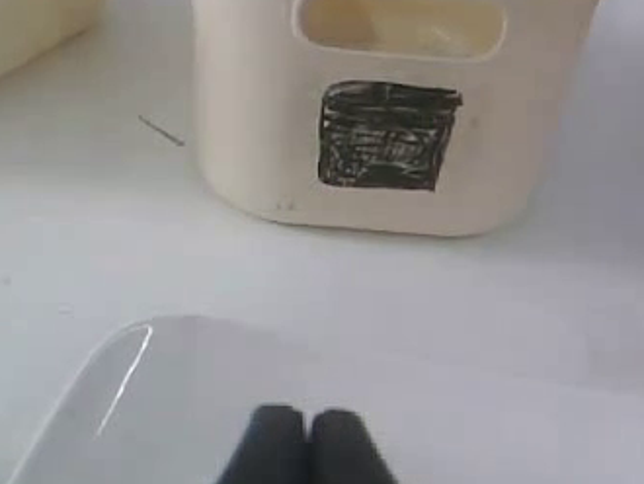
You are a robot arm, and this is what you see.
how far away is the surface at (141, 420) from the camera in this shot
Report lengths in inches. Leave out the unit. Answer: 13.7
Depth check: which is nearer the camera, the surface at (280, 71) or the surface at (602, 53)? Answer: surface at (280, 71)
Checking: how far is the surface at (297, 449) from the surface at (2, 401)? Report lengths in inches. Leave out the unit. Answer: 11.0
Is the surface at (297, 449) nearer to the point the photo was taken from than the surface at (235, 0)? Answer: yes
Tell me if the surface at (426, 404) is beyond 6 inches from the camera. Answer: yes
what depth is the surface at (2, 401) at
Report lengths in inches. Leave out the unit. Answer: 14.0
